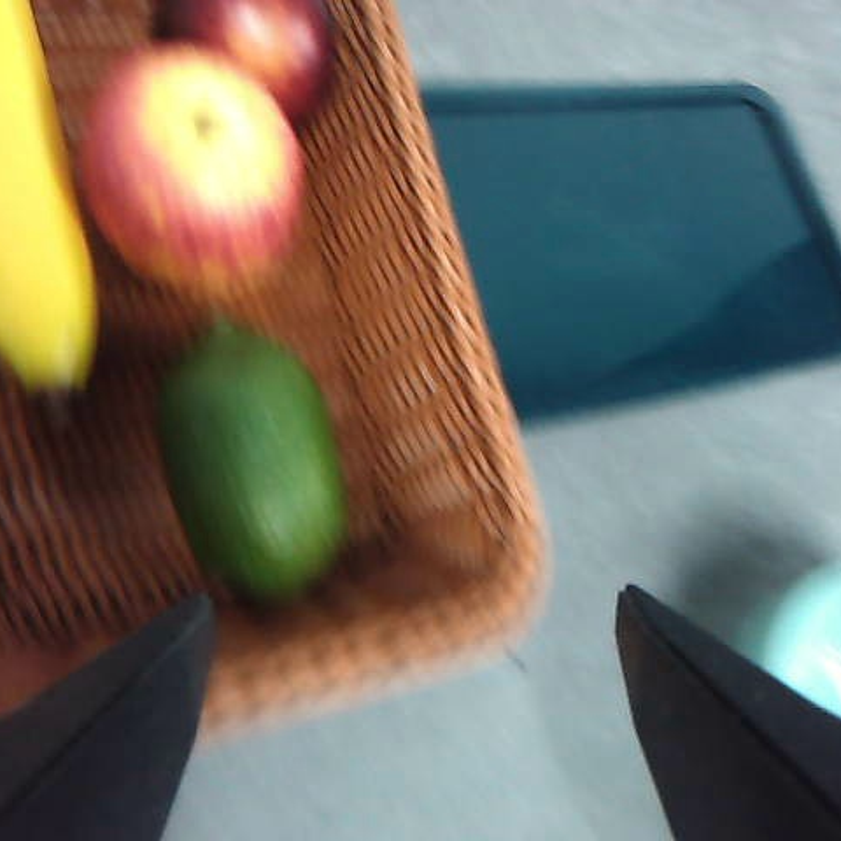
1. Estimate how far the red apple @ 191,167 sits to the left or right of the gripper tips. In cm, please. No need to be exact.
That's 7 centimetres to the left.
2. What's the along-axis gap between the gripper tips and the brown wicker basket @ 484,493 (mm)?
131 millimetres in the pointing direction.
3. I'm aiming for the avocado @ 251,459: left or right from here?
My answer: left.
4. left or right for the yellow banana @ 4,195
Should be left.
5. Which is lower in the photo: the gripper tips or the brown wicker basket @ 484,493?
The gripper tips are lower in the photo.
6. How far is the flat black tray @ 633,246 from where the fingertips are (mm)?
About 311 millimetres.
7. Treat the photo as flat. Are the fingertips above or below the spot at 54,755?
The fingertips appear above the spot at 54,755 in the photo.
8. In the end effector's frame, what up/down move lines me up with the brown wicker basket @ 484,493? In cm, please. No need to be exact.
The gripper should go 4 centimetres down.
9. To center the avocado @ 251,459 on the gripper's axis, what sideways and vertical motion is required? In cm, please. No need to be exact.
Go 5 centimetres to the left and 2 centimetres down.
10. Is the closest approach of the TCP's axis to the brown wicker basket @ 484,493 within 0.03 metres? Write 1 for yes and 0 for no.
0
